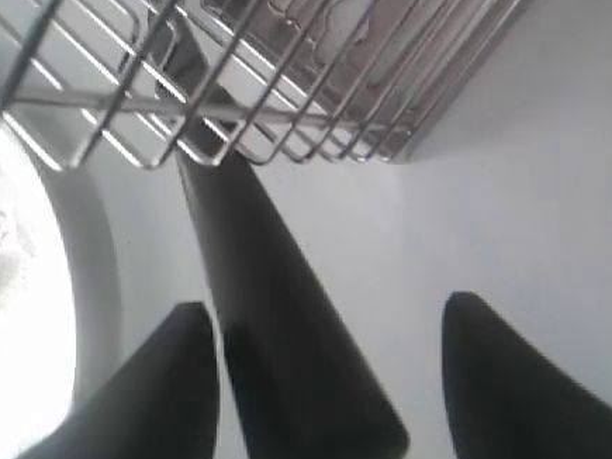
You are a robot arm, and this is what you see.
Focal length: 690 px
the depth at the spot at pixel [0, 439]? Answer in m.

Approx. 0.314 m.

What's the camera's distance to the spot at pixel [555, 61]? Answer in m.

Approx. 0.220 m.

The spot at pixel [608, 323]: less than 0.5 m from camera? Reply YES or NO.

YES.

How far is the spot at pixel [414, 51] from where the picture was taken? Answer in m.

Approx. 0.241 m.

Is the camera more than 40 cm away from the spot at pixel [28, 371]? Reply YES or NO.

NO.

